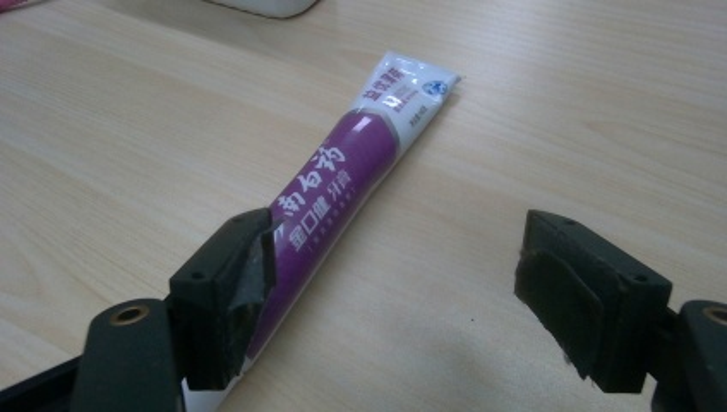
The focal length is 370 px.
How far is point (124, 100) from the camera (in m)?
0.216
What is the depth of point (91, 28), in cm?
25.9
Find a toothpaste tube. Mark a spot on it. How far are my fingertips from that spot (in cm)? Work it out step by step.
Where the fingertips would meet: pixel (392, 227), depth ≈ 11.2 cm
Toothpaste tube: pixel (316, 205), depth ≈ 13.4 cm
Forward = object depth − fingertip depth = 13.4 − 11.2 = 2.2 cm
Right of the fingertips ≈ -2.5 cm
Down from the fingertips ≈ -0.7 cm
Distance = √(forward² + right² + down²) = √(2.2² + (-2.5)² + (-0.7)²) = 3.4 cm
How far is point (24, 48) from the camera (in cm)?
24.8
